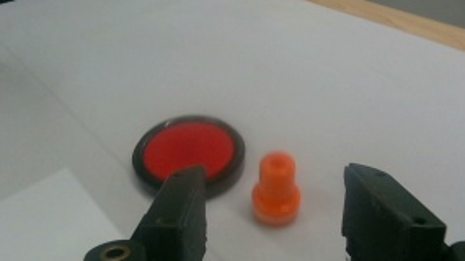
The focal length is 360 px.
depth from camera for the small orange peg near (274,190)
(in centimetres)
around 18.0 cm
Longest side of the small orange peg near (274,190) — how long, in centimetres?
around 4.0 cm
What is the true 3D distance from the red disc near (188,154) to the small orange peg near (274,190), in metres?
around 0.065 m
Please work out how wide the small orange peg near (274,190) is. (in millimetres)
around 24 mm
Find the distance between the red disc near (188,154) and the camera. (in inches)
around 8.5 in
